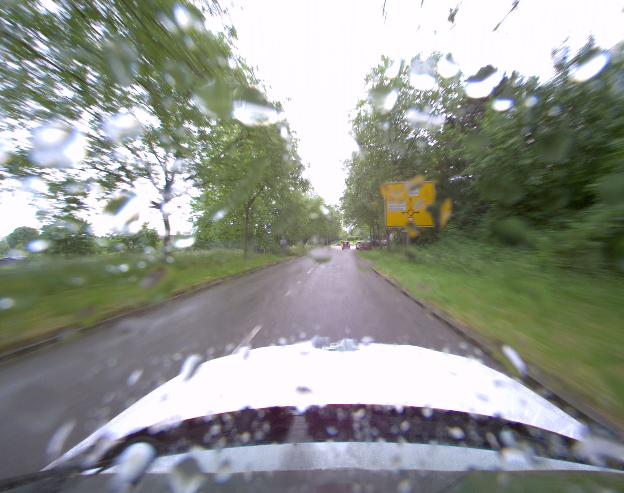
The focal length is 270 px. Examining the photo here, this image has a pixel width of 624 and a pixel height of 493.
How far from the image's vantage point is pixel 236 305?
7.12 metres

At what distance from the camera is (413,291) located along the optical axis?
23.8 feet

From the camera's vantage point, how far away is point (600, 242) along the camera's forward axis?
6133mm

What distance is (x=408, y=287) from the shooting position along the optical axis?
24.9 ft

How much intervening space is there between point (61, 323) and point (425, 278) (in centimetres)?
872

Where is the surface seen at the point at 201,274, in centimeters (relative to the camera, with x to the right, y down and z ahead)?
(-448, 114, 1148)

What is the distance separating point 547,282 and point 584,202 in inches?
344

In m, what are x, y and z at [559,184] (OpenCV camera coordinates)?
(9.87, -2.43, 9.83)

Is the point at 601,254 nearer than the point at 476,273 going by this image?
Yes

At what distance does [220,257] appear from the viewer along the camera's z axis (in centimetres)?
1972

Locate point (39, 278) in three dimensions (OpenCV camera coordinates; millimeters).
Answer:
(-8003, 923, 8675)

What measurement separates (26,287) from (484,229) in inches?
620

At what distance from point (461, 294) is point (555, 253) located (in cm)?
363

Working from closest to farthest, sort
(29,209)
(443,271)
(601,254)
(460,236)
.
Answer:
(601,254)
(443,271)
(460,236)
(29,209)

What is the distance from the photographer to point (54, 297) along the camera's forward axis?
296 inches

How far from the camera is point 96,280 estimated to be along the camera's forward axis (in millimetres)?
9879

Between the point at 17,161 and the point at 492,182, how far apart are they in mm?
18198

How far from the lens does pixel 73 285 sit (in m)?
9.06

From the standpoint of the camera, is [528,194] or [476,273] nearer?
[476,273]

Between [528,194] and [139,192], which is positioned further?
[139,192]

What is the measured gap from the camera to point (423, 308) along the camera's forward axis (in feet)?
19.3

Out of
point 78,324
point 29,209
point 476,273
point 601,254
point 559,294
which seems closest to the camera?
point 559,294

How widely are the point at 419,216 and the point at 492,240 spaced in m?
4.26
